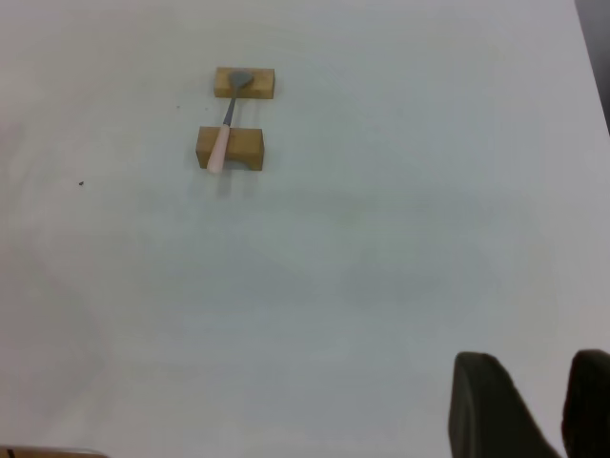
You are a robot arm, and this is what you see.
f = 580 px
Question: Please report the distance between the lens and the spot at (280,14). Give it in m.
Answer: 0.673 m.

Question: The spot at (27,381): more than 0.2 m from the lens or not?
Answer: Yes.

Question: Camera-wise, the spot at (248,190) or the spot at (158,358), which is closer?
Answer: The spot at (158,358).

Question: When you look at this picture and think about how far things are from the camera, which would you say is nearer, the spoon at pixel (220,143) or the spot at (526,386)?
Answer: The spot at (526,386).

